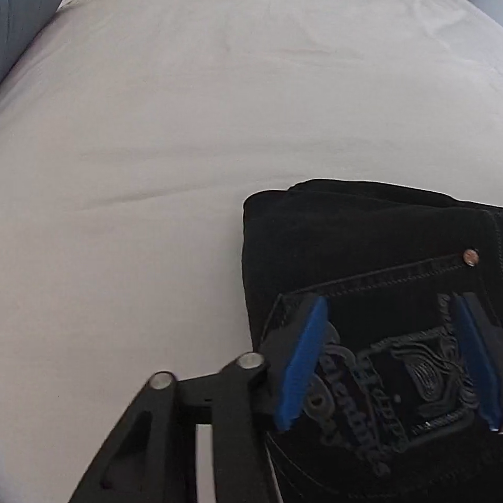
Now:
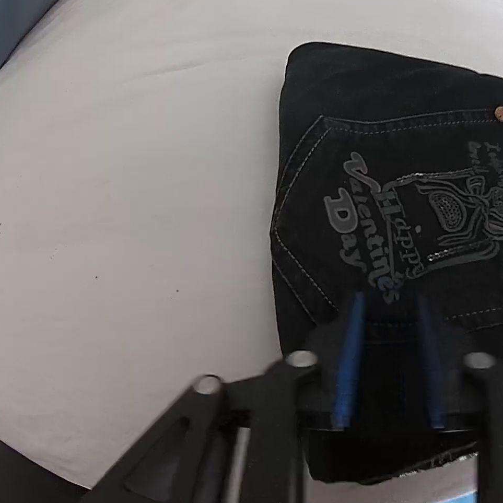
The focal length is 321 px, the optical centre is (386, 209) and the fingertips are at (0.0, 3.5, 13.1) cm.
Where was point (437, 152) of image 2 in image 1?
[408, 312]
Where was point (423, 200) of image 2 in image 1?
[399, 366]
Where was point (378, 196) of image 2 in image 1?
[353, 366]
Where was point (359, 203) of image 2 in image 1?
[334, 382]
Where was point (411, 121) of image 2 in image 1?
[379, 276]
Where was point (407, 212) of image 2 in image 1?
[384, 381]
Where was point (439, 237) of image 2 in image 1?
[419, 406]
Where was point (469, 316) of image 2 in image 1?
[447, 477]
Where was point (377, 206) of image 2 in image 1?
[354, 378]
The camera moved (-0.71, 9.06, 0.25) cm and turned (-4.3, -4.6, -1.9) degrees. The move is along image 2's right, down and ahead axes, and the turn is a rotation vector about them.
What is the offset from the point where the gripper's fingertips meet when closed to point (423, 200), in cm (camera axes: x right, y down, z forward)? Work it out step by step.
In image 1: (399, 366)
Lens distortion: too large to triangulate
Depth by eye: about 16.9 cm
Right of the camera = (x - centre x) * depth / focal length = (423 - 386) * 16.9 / 321 = 1.9 cm
Down from the camera = (y - centre y) * depth / focal length = (200 - 209) * 16.9 / 321 = -0.5 cm
Offset = (right, down, depth) - fingertips = (1.9, -0.5, 16.9) - (0.0, 3.5, 13.1) = (1.9, -4.0, 3.8) cm
Would the fingertips close on that exact spot? no
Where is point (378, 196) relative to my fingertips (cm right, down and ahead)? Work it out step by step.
In image 1: (353, 366)
Lens distortion: too large to triangulate
Depth by eye: about 16.4 cm
Right of the camera = (x - centre x) * depth / focal length = (378 - 386) * 16.4 / 321 = -0.4 cm
Down from the camera = (y - centre y) * depth / focal length = (196 - 209) * 16.4 / 321 = -0.7 cm
Offset = (right, down, depth) - fingertips = (-0.4, -0.7, 16.4) - (0.0, 3.5, 13.1) = (-0.4, -4.2, 3.3) cm
Would the fingertips close on that exact spot? no
